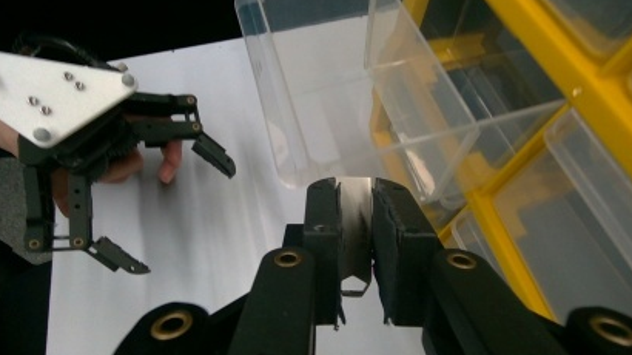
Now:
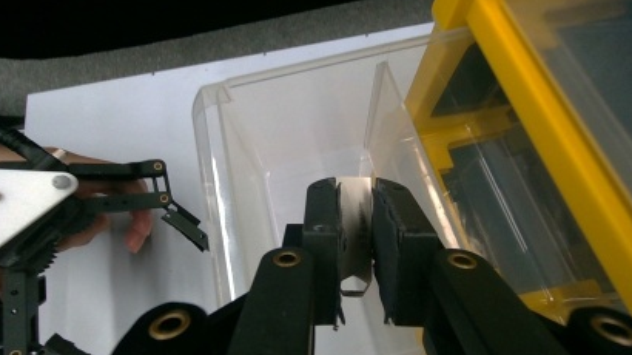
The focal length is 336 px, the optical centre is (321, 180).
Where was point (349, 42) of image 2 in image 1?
[345, 24]
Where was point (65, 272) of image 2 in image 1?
[101, 208]
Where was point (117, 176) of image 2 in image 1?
[157, 107]
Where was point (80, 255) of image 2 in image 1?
[112, 198]
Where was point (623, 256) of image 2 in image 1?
[547, 50]
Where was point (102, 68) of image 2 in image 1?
hidden
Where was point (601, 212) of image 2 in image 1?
[532, 27]
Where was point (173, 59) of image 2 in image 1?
hidden
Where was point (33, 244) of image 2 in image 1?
[90, 150]
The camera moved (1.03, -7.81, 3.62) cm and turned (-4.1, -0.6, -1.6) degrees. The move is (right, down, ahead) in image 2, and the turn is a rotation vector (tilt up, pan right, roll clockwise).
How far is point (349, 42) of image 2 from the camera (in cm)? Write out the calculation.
In image 1: (345, 24)
Lens distortion: small
Corrected for the turn = (345, 24) rotated by (4.1, 0.6, 1.6) degrees = (354, -6)
Parallax in y = -6 - 42 = -48 px
Pixels from centre = -6 - 180 = -186 px
Depth = (focal length × move down - pixels from centre × move ahead) / parallax = (336 × (-7.81) - (-186) × 3.62) / (-48) = (-2624.16 - (-673.32)) / (-48) = -1950.84 / (-48) = 40.6 cm
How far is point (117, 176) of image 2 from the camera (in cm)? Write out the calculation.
In image 1: (157, 107)
Lens distortion: small
Corrected for the turn = (157, 107) rotated by (4.1, 0.6, 1.6) degrees = (161, 77)
Parallax in y = 77 - 176 = -99 px
Pixels from centre = 77 - 180 = -103 px
Depth = (focal length × move down - pixels from centre × move ahead) / parallax = (336 × (-7.81) - (-103) × 3.62) / (-99) = (-2624.16 - (-372.86)) / (-99) = -2251.3 / (-99) = 22.7 cm
